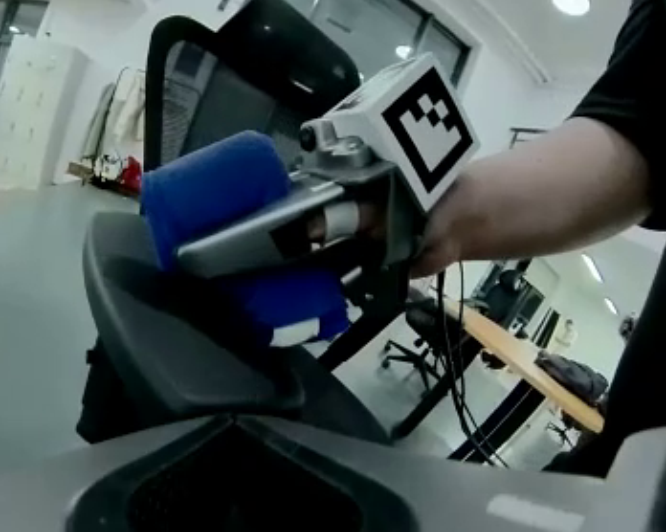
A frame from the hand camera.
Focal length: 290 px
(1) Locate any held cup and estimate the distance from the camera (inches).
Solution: not in view
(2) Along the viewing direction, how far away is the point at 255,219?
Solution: about 6.1 inches
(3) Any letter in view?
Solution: no
